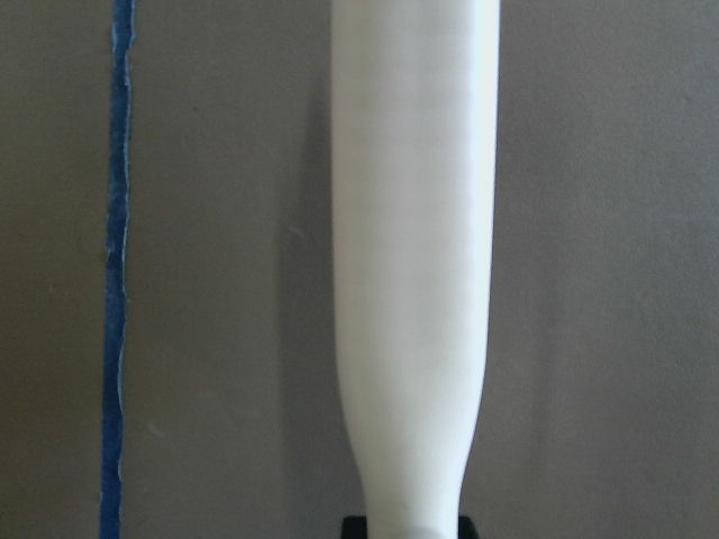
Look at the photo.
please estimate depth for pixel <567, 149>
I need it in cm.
Pixel <567, 149> sits about 21.4 cm away.

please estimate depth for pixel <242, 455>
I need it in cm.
Pixel <242, 455> sits about 23.2 cm away.

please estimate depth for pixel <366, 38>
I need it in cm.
Pixel <366, 38> sits about 10.7 cm away.

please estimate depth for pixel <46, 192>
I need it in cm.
Pixel <46, 192> sits about 22.7 cm away.

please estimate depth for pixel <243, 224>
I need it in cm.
Pixel <243, 224> sits about 22.4 cm away.

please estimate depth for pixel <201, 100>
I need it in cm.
Pixel <201, 100> sits about 22.0 cm away.

